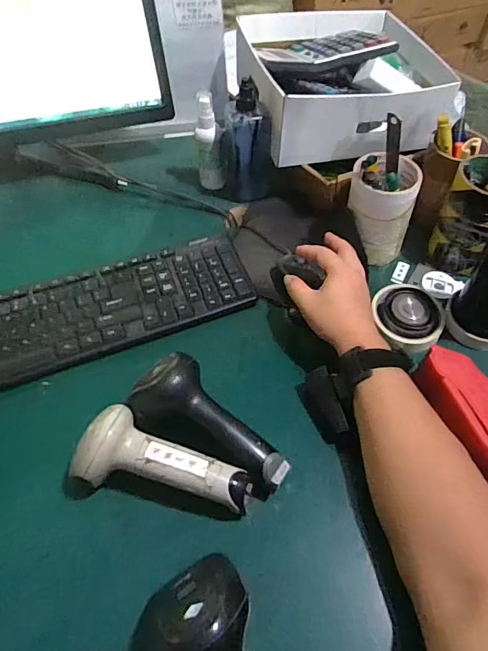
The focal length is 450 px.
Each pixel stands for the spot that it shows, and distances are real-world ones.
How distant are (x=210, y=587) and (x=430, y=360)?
0.902ft

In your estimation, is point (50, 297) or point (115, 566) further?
point (50, 297)

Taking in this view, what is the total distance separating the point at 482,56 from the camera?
215.0 cm

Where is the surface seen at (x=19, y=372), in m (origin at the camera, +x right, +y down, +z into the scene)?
(-0.230, 0.044, 0.516)

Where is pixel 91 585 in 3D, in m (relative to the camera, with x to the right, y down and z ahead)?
(-0.119, 0.206, 0.412)

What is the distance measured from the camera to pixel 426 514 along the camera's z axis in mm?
348

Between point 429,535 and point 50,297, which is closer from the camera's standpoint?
point 429,535

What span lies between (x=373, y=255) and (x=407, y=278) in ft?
0.18

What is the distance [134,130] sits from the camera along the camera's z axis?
0.76 m

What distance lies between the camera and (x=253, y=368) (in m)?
0.51

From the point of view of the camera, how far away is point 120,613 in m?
0.40

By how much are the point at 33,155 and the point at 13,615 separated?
602 millimetres

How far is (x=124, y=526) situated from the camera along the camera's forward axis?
17.13 inches

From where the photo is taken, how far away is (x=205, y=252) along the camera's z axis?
0.59 m

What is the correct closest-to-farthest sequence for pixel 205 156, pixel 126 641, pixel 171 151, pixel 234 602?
pixel 234 602
pixel 126 641
pixel 205 156
pixel 171 151

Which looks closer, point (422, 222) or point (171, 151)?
point (422, 222)

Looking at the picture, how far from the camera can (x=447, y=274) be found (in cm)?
56.5

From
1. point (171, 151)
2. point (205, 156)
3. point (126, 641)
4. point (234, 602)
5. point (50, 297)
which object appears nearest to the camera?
point (234, 602)

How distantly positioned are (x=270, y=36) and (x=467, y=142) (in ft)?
1.20

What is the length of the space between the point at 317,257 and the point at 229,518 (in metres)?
0.27

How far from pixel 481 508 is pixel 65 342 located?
43.3 centimetres

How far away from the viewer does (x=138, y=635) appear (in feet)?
1.28

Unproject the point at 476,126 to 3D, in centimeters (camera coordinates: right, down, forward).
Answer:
(56.3, -48.4, 96.9)
